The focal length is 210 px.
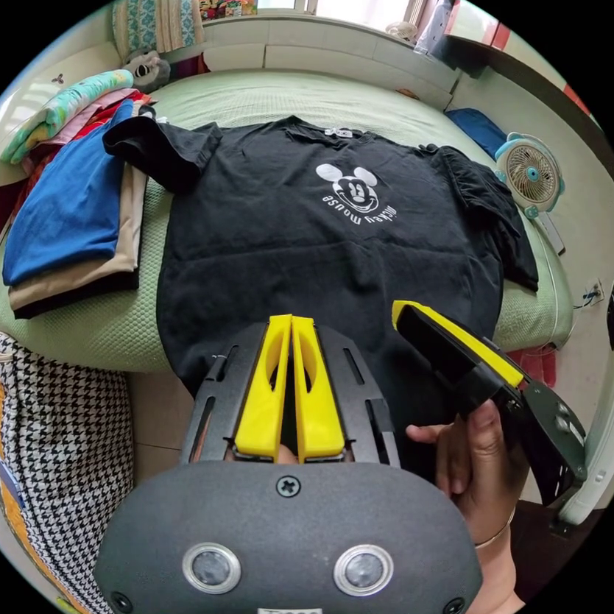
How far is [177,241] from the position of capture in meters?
0.212

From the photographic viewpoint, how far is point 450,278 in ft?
0.804

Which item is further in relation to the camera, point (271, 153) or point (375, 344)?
point (271, 153)

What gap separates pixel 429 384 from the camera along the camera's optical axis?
186mm

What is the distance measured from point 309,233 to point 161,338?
0.672 feet

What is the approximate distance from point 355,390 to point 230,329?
0.150m

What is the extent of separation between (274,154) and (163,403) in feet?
2.313

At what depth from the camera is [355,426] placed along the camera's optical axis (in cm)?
6.5

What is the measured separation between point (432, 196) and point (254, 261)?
330mm

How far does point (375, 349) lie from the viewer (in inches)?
7.93

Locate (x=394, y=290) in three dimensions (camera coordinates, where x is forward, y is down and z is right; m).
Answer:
(0.226, -0.020, 0.100)

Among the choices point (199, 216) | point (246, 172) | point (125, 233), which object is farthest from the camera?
point (246, 172)

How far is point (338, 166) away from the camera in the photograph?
29.7 cm

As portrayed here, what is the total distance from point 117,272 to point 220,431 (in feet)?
0.737

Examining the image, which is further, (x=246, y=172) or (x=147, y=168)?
(x=246, y=172)

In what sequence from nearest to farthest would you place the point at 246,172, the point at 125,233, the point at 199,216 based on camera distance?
the point at 125,233
the point at 199,216
the point at 246,172

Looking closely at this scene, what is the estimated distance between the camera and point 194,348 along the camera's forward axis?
0.603 ft

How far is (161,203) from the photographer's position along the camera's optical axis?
0.230m

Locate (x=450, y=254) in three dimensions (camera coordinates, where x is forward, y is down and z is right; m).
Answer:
(0.259, -0.082, 0.211)

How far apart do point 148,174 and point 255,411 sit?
1.028ft

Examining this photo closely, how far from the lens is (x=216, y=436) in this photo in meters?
0.056

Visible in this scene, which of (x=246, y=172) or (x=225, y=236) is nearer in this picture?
(x=225, y=236)

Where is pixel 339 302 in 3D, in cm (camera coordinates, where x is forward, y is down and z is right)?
(21.2, -0.5, 3.3)
